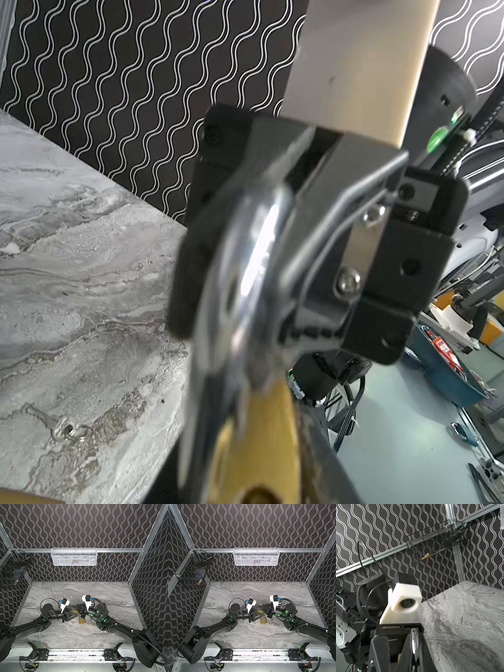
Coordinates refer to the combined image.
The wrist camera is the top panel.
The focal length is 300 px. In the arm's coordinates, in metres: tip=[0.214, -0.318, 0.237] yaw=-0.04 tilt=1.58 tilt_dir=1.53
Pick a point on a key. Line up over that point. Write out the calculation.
Key: pixel (64, 428)
Where the gripper would land: (251, 426)
Gap right in the image ≈ -0.059 m
Gap up in the image ≈ 0.115 m
Image right, in the arm's axes = (cos(yaw), sin(yaw)) = (cos(-0.04), sin(-0.04)) = (0.999, -0.040)
Image up, in the arm's axes = (-sin(yaw), cos(yaw)) = (0.040, 0.999)
Move = gap right × image right + gap up × image up = -0.059 × (0.999, -0.040) + 0.115 × (0.040, 0.999) = (-0.054, 0.117) m
Goal = tip + move = (0.214, -0.318) + (-0.054, 0.117) = (0.160, -0.201) m
Length of the move = √((-0.054)² + 0.117²) = 0.129 m
Already lined up (within 0.02 m)? 0.129 ≥ 0.02, so no
